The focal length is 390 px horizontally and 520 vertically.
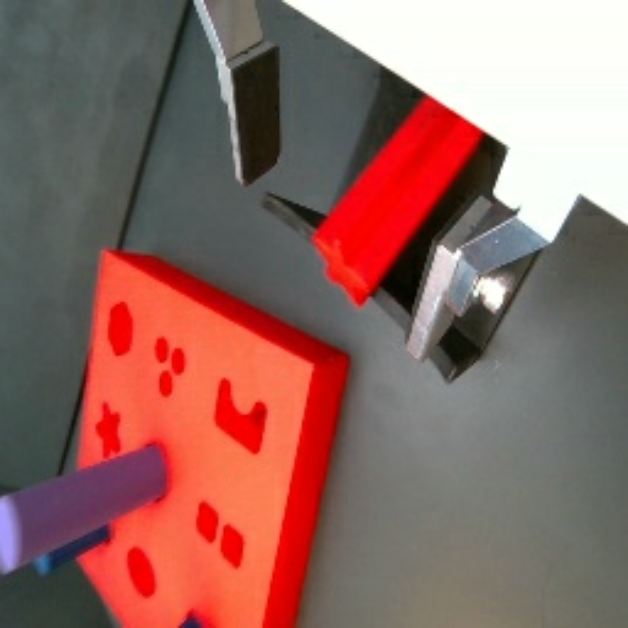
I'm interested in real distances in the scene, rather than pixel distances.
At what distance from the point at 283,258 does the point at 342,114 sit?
89 millimetres

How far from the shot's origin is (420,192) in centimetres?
18.0

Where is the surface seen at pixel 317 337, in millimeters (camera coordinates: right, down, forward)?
(8, 11, 279)

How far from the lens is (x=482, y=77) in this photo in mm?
69

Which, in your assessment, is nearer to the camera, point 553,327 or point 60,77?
point 553,327

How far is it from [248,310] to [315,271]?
0.190 feet

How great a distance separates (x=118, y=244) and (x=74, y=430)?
0.19 metres

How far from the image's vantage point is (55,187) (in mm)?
370

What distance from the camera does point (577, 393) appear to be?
19.5 cm

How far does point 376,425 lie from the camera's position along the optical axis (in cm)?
25.5

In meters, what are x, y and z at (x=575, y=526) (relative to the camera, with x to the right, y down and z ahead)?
(0.139, 0.081, 0.197)

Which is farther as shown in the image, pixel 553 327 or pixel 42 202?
pixel 42 202

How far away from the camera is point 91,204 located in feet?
1.25

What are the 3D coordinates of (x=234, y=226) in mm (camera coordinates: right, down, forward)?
(-60, -56, 321)

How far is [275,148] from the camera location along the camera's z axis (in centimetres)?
16.3

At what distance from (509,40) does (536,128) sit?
0.47 inches

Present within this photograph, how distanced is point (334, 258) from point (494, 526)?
0.491 feet

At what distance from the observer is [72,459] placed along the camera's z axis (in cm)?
46.9

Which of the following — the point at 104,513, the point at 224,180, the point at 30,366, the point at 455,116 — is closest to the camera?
the point at 455,116

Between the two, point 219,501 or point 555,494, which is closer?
point 555,494

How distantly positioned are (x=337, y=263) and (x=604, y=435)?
5.87 inches

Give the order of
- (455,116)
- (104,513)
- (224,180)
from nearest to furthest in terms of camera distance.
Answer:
(455,116) < (104,513) < (224,180)

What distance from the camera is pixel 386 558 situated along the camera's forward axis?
0.828 feet
